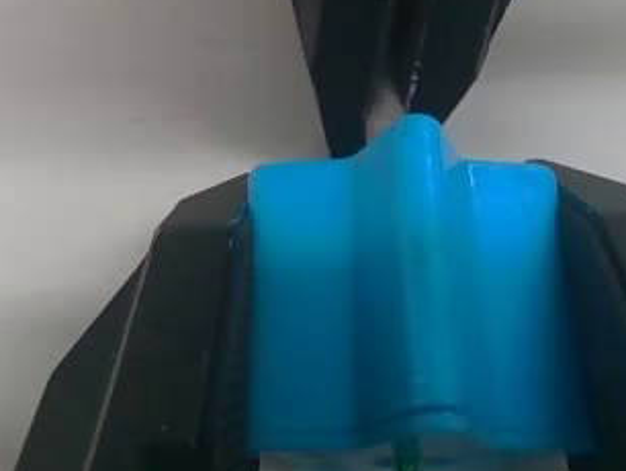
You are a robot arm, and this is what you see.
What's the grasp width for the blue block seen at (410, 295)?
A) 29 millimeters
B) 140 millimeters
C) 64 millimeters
A
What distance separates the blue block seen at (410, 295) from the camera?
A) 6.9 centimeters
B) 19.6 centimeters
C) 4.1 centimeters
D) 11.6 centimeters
A
